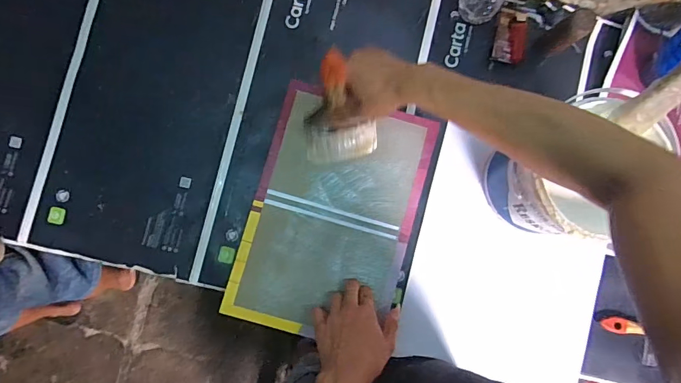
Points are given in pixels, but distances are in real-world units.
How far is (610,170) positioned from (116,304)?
153.0cm

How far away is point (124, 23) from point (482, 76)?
625 mm

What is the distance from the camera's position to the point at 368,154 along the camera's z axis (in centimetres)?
61.8

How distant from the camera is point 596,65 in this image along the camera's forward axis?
2.351ft

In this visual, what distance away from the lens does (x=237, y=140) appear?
0.702 metres

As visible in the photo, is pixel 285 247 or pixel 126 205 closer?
pixel 285 247

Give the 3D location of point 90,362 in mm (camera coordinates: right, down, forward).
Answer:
(-922, 628, 1521)

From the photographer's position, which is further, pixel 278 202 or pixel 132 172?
pixel 132 172

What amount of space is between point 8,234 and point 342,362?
23.32 inches

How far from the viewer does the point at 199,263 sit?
678mm

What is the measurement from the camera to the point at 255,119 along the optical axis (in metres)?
0.708

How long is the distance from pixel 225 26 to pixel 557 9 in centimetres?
57.3

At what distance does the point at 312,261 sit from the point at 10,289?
0.550m

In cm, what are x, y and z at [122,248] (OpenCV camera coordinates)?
(-35.7, 9.3, 67.4)

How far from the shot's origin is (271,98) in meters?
0.713

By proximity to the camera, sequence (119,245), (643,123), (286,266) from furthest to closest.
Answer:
(119,245) → (286,266) → (643,123)

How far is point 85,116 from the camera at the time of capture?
695 millimetres

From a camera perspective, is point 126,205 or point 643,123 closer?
point 643,123

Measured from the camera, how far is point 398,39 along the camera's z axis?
0.723 metres

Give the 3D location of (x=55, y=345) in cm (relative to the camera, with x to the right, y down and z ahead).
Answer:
(-103.9, 56.0, 150.5)

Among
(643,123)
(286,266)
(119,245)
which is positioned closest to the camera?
(643,123)

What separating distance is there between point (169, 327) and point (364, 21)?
1259 mm

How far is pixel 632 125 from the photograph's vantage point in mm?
498
